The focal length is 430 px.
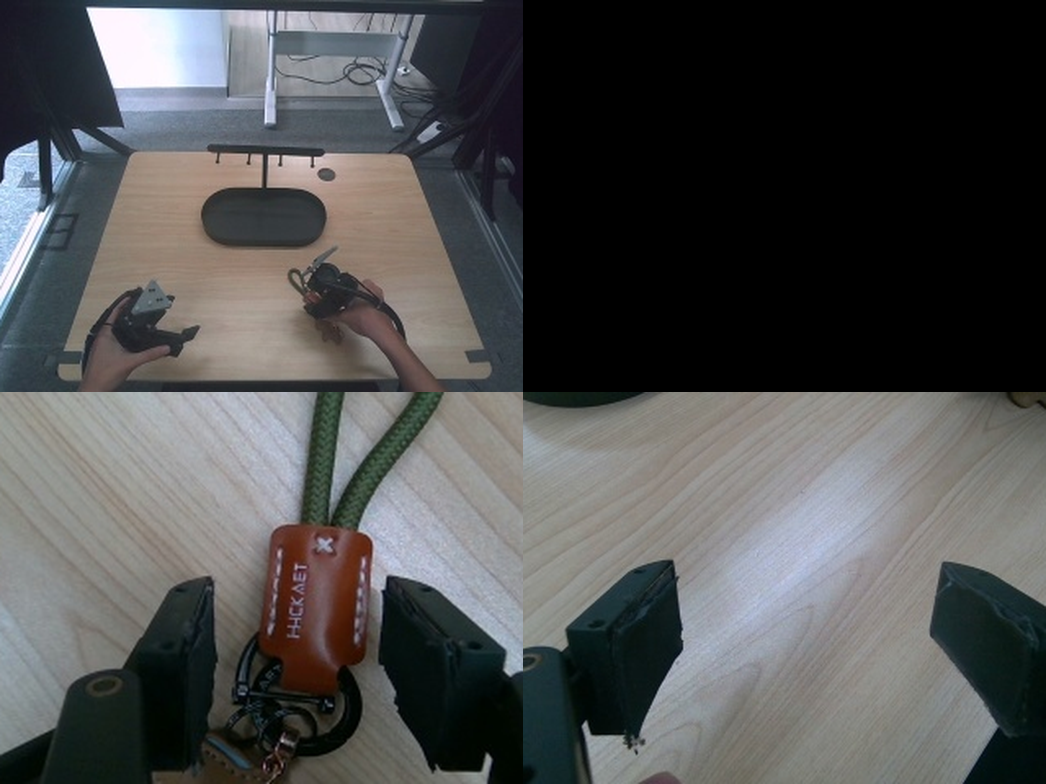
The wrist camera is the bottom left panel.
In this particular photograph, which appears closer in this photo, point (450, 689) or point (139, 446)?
point (450, 689)

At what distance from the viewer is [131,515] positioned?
116 mm

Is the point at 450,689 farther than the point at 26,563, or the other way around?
the point at 26,563

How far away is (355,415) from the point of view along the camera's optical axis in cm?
11.7

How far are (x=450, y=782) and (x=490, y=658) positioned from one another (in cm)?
6.3

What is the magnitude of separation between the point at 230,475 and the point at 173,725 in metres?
0.07

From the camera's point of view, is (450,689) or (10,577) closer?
(450,689)

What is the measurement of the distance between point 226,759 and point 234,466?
0.08 meters

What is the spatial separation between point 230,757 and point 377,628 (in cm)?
5.0

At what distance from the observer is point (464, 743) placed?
0.236ft

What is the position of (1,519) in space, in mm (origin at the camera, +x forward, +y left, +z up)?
(117, 71, 19)

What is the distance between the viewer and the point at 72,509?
0.12 metres

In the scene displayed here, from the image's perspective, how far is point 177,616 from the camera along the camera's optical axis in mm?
78

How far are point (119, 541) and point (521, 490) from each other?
110mm

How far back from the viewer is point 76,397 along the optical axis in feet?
0.39

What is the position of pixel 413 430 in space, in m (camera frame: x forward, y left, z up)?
(0.111, -0.039, 0.041)

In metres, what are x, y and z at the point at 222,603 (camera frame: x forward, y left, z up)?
(0.115, 0.010, -0.004)

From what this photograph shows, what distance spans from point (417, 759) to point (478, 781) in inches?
0.68

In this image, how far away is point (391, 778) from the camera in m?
0.11

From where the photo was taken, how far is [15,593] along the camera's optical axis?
0.380 ft

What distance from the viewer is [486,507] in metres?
0.12
